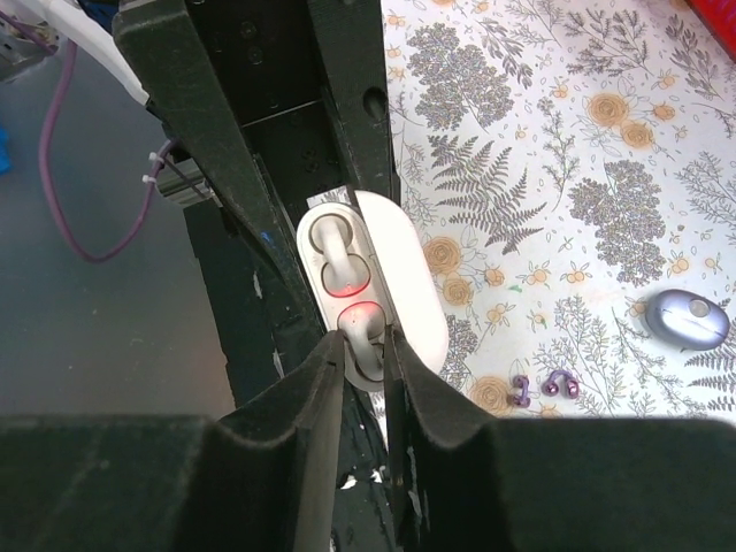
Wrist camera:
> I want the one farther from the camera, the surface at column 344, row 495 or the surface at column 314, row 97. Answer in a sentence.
The surface at column 344, row 495 is further.
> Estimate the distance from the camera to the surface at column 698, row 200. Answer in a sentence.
It's about 43.9 cm away.
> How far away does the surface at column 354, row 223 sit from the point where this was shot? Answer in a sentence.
Its depth is about 14.9 cm.
